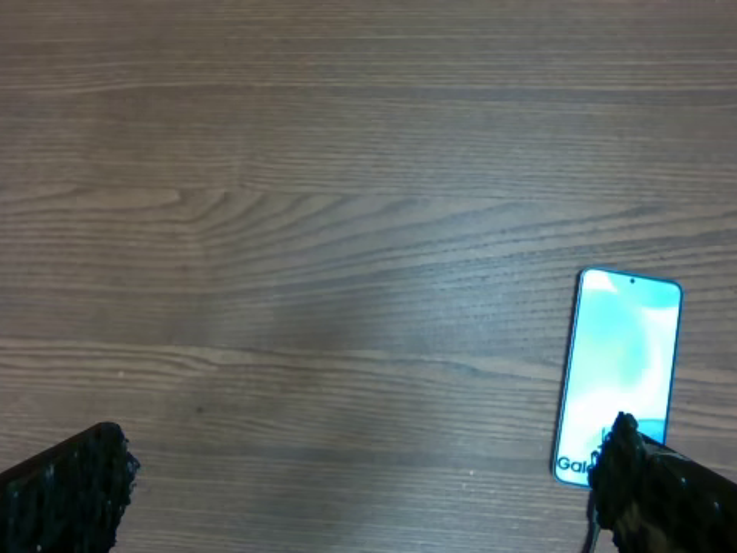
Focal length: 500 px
Please say if the phone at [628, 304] is on the left or right of the tool. Return JSON.
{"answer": "right"}
How far is it, along the gripper's heading, from the fingertips to the phone? Use centimeters. Return JSON.
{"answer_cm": 25}
